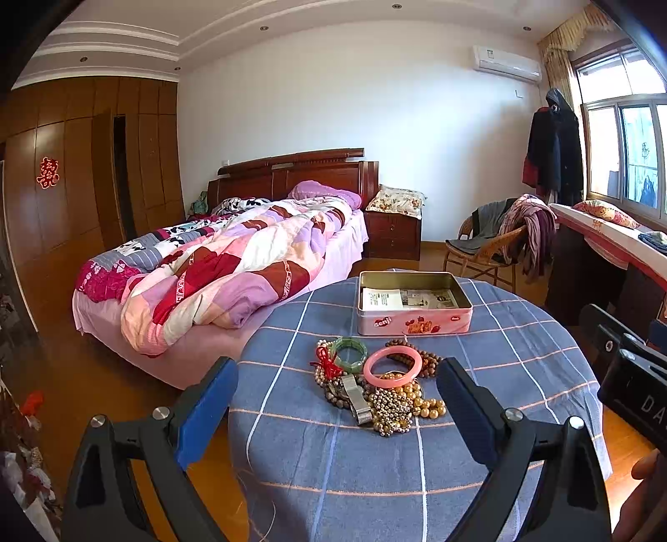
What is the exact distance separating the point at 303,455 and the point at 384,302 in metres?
0.34

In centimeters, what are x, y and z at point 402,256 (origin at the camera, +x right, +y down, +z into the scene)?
(62.3, -29.7, 237.3)

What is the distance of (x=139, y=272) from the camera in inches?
37.90

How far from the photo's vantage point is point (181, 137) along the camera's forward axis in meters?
2.70

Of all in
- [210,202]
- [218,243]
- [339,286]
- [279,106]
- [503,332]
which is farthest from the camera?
[210,202]

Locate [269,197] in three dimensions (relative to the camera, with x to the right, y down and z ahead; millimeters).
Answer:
(-715, -963, 2566)

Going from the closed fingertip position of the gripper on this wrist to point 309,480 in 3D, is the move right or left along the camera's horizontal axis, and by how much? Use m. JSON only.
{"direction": "left", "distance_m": 0.024}

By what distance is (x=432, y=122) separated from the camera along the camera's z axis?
2.07m

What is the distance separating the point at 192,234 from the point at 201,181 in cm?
219.1

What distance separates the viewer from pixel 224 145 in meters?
2.65

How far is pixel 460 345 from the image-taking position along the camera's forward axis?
36.8 cm

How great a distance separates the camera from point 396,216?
2.21 m

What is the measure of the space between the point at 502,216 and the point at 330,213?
111.9 cm

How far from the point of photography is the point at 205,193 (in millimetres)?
2837

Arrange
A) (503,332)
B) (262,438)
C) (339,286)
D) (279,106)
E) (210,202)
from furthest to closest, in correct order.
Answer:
1. (210,202)
2. (279,106)
3. (339,286)
4. (503,332)
5. (262,438)

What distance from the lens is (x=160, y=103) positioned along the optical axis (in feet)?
7.12

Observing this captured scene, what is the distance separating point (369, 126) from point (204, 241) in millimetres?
2055

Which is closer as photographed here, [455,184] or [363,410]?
[363,410]

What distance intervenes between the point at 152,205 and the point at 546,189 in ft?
14.18

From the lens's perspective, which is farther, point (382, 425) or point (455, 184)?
point (455, 184)

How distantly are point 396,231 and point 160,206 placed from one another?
9.749 ft

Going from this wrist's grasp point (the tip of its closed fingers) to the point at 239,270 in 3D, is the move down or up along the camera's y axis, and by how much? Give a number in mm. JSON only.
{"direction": "up", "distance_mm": 101}

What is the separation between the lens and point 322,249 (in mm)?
1159

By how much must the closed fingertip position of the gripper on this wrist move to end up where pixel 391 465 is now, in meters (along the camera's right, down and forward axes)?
(0.054, 0.138, 0.070)

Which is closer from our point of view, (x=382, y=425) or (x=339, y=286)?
(x=382, y=425)

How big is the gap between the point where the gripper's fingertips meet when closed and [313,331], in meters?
0.30

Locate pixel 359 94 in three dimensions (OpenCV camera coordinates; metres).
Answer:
(0.240, -1.996, 2.105)
